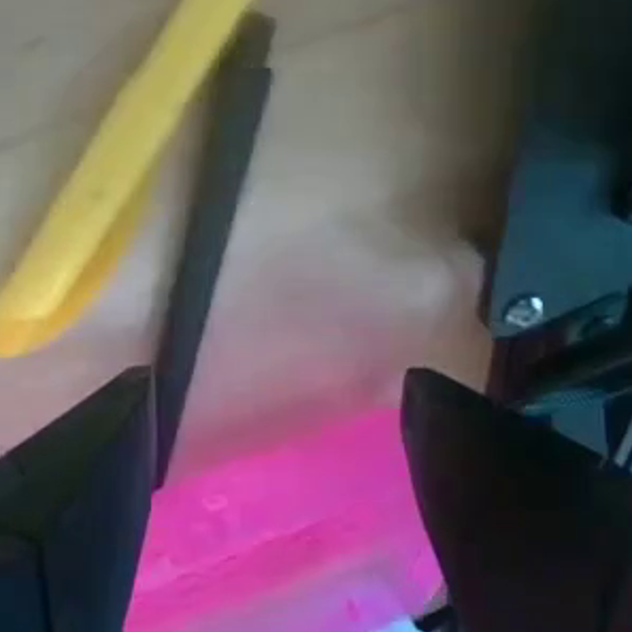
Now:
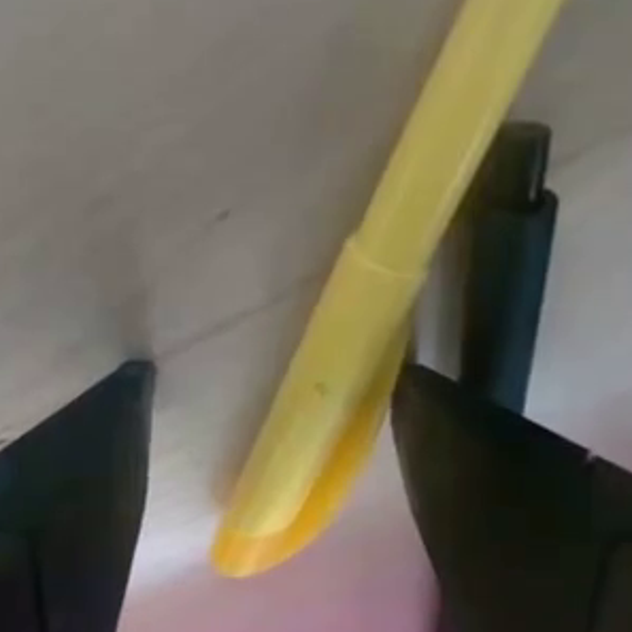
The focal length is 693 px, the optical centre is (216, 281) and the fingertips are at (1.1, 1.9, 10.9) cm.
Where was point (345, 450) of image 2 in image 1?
[98, 253]
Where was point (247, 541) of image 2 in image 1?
[19, 323]
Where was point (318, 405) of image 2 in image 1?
[89, 209]
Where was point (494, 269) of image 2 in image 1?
[227, 119]
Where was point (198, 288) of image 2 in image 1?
out of view
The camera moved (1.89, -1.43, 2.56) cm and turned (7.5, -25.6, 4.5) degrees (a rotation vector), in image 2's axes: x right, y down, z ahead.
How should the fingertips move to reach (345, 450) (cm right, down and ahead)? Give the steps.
Match in image 1: (98, 253)
Lens distortion: small
Corrected for the turn = (98, 253) rotated by (-7.5, 25.6, -4.5) degrees = (416, 343)
Shift in y = 343 − 450 = -107 px
Pixels from centre = 343 − 281 = 62 px
Depth = (focal length × move down − pixels from centre × move ahead) ÷ shift = (693 × (-1.43) − 62 × 2.56) ÷ (-107) = (-990.99 − 158.72) ÷ (-107) = -1149.71 ÷ (-107) = 10.7 cm
Right of the camera = (x − centre x) × depth ÷ focal length = (345 − 216) × 10.7 ÷ 693 = 2.0 cm
Down from the camera = (y − centre y) × depth ÷ focal length = (450 − 281) × 10.7 ÷ 693 = 2.6 cm
Offset = (right, down, depth) − fingertips = (2.0, 2.6, 10.7) − (1.1, 1.9, 10.9) = (0.9, 0.7, -0.2) cm
Would closing now pinch that exact spot? yes
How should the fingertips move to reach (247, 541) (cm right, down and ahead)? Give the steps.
Match in image 1: (19, 323)
Lens distortion: small
Corrected for the turn = (19, 323) rotated by (-7.5, 25.6, -4.5) degrees = (342, 418)
Shift in y = 418 − 541 = -123 px
Pixels from centre = 418 − 281 = 137 px
Depth = (focal length × move down − pixels from centre × move ahead) ÷ shift = (693 × (-1.43) − 137 × 2.56) ÷ (-123) = (-990.99 − 350.72) ÷ (-123) = -1341.71 ÷ (-123) = 10.9 cm
Right of the camera = (x − centre x) × depth ÷ focal length = (247 − 216) × 10.9 ÷ 693 = 0.5 cm
Down from the camera = (y − centre y) × depth ÷ focal length = (541 − 281) × 10.9 ÷ 693 = 4.1 cm
Offset = (right, down, depth) − fingertips = (0.5, 4.1, 10.9) − (1.1, 1.9, 10.9) = (-0.6, 2.2, 0.0) cm
Would closing now pinch that exact spot? no
